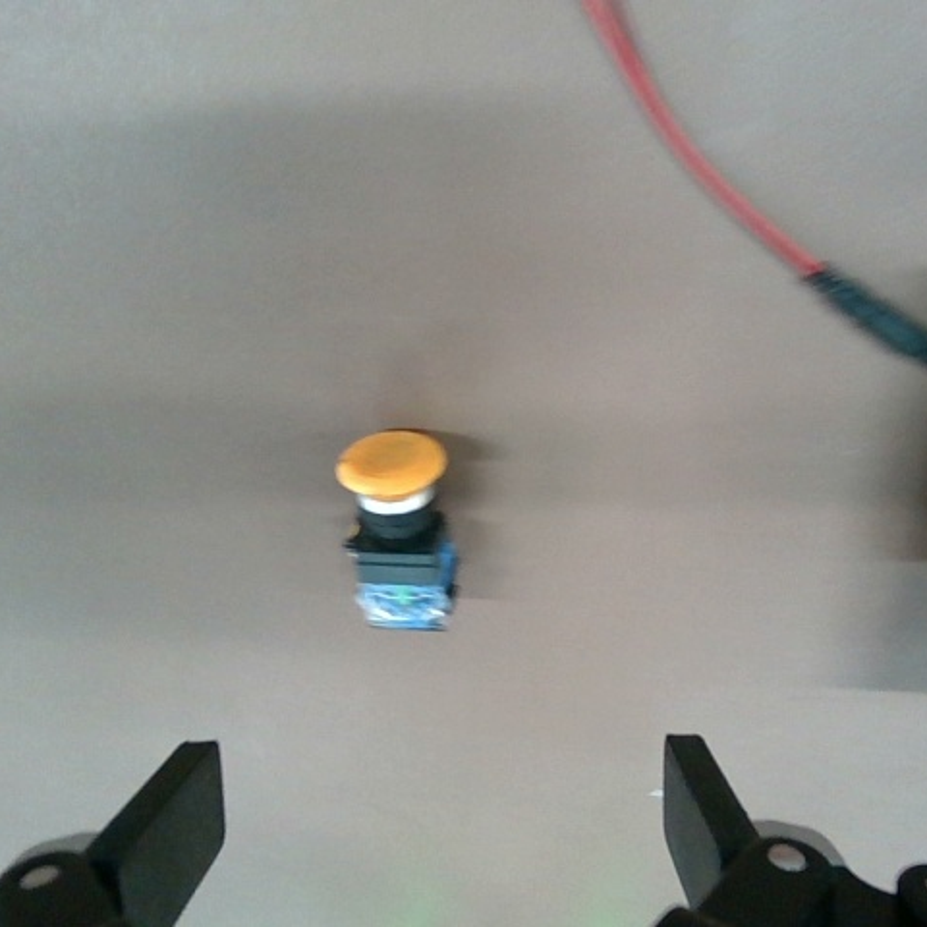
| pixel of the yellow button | x=396, y=532 |
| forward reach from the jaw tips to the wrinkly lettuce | Wrinkly lettuce not found. |
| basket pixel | Not visible. |
